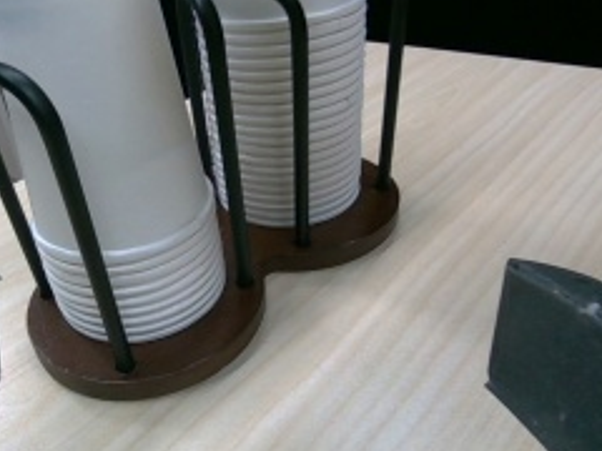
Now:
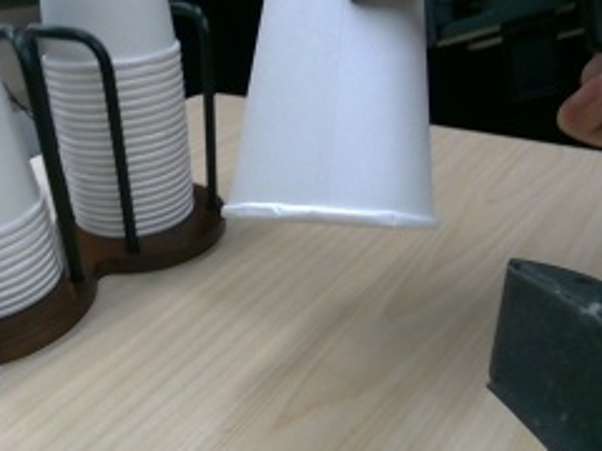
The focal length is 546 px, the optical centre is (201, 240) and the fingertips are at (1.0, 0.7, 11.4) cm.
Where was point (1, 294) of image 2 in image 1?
[167, 311]
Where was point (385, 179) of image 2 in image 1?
out of view
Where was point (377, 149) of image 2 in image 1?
out of view
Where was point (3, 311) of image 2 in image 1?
[169, 329]
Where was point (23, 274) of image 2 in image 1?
[193, 286]
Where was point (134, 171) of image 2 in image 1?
[314, 150]
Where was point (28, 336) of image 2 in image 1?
[205, 361]
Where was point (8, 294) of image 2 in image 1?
[175, 310]
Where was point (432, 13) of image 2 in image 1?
out of view
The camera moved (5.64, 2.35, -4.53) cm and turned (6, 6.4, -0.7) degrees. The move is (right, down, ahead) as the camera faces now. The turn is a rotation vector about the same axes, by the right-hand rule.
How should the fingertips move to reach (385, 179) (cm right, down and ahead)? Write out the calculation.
Match in image 1: out of view, so can't triangulate
Depth by eye ≈ 16.4 cm
Right of the camera = (x − centre x) × depth / focal length = (385 − 201) × 16.4 / 546 = 5.5 cm
Down from the camera = (y − centre y) × depth / focal length = (179 − 240) × 16.4 / 546 = -1.8 cm
From the fingertips = (right, down, depth) − fingertips = (5.5, -1.8, 16.4) − (1.0, 0.7, 11.4) = (4.5, -2.5, 5.0) cm
Between the fingers? no
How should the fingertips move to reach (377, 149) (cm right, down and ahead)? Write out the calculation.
Match in image 1: out of view, so can't triangulate
Depth by eye ≈ 16.5 cm
Right of the camera = (x − centre x) × depth / focal length = (377 − 201) × 16.5 / 546 = 5.3 cm
Down from the camera = (y − centre y) × depth / focal length = (149 − 240) × 16.5 / 546 = -2.8 cm
From the fingertips = (right, down, depth) − fingertips = (5.3, -2.8, 16.5) − (1.0, 0.7, 11.4) = (4.3, -3.5, 5.1) cm
Between the fingers? no
